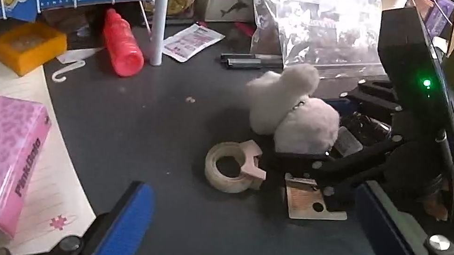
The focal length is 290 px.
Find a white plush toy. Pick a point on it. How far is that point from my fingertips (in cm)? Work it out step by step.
Where the fingertips would meet: pixel (254, 179), depth: about 13.1 cm
White plush toy: pixel (303, 125), depth: about 22.7 cm
Ahead = object depth - fingertip depth = 22.7 - 13.1 = 9.6 cm
Right of the fingertips: about 3.9 cm
Down from the fingertips: about -1.9 cm
Distance = sqrt(ahead^2 + right^2 + down^2) = sqrt(9.6^2 + 3.9^2 + (-1.9)^2) = 10.5 cm
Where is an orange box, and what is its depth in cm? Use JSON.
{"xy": [25, 47], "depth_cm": 22.0}
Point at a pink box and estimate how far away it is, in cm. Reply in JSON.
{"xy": [10, 134], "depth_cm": 15.2}
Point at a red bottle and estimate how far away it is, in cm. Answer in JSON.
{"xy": [127, 58], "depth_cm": 25.9}
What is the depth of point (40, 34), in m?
0.24
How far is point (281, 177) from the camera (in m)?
0.24
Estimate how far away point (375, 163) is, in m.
0.19
